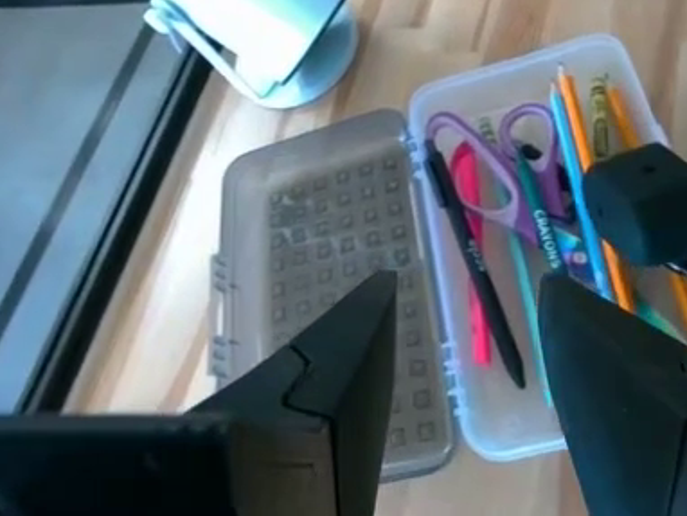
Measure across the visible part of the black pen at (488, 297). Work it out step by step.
True span ≈ 15.6 cm
Edge pixels: (426, 143), (524, 386)
Span in the image = sqrt((524 - 426)^2 + (386 - 143)^2) = 262 px
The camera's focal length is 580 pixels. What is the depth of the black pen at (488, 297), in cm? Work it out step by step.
Depth = focal length * true span / span in the image = 580 * 15.6 / 262 = 34.5 cm
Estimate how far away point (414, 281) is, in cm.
34.6
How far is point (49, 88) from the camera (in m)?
2.265
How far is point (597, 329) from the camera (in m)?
0.081
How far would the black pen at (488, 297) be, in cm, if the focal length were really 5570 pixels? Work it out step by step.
Depth = focal length * true span / span in the image = 5570 * 15.6 / 262 = 331.6 cm
